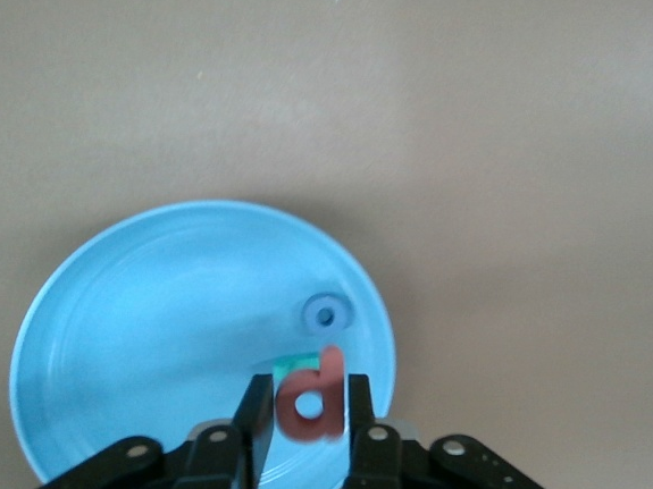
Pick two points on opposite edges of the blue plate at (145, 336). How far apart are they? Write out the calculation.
True size ≈ 18.4 cm
Opposite edges: (13, 361), (376, 290)
Size in the image = √((376 − 13)² + (361 − 290)²) = 370 px
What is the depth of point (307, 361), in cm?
24.4
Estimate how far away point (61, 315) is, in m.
0.223
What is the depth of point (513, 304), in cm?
29.6
